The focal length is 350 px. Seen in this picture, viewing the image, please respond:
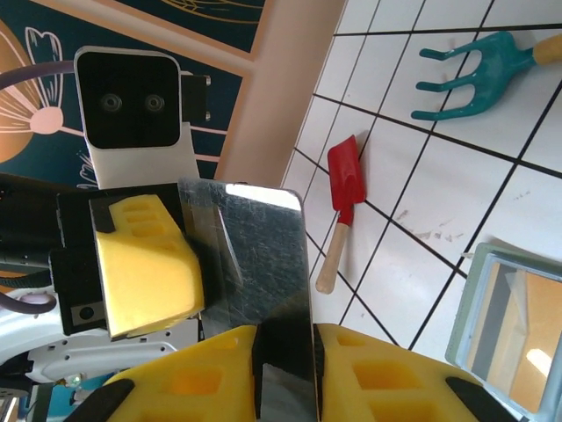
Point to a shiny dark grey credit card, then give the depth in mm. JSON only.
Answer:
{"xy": [255, 255], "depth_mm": 86}

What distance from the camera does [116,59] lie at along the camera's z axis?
0.147 meters

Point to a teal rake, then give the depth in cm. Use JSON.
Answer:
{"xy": [474, 74], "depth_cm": 30.9}

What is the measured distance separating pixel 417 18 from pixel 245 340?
0.446 metres

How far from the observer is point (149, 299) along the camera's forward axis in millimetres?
104

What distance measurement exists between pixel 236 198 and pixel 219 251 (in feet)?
0.069

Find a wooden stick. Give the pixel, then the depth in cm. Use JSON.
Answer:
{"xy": [332, 258], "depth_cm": 42.3}

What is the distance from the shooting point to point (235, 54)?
61.6 cm

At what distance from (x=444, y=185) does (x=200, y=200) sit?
0.290 meters

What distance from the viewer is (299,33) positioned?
0.629 m

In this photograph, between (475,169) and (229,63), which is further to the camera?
(229,63)

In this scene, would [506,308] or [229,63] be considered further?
[229,63]

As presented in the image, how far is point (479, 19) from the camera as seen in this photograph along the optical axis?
0.324 meters

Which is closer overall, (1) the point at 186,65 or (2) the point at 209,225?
(2) the point at 209,225

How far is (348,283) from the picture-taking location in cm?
43.8

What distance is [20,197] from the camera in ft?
0.672

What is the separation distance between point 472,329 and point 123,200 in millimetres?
265

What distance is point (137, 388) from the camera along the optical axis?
0.061 m

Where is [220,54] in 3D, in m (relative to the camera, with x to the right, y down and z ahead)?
(-0.106, -0.282, 0.610)

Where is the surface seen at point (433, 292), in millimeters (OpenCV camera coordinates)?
(141, 72, 319)
